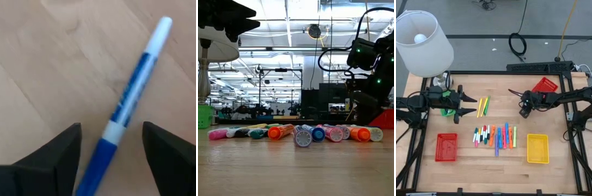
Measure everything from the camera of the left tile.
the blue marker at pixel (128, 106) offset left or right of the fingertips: Right: 1.1 cm.
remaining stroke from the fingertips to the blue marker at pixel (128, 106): 0.6 cm.
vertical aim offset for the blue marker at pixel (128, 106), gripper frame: Up: 1.3 cm.
